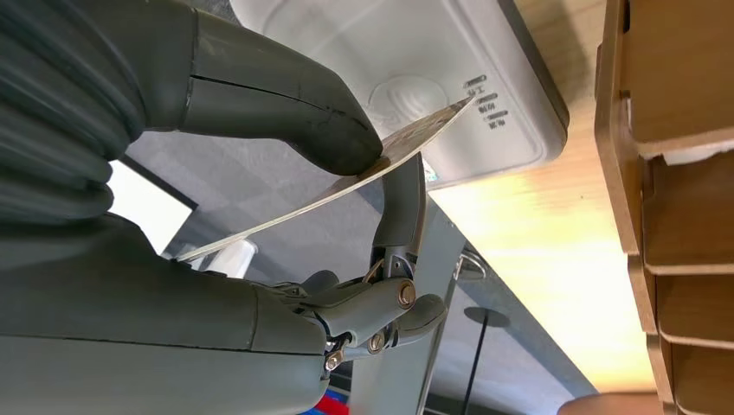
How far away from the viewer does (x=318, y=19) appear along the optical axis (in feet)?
0.409

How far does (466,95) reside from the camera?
4.95 inches

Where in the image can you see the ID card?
(346, 186)

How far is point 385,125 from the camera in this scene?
0.497 ft
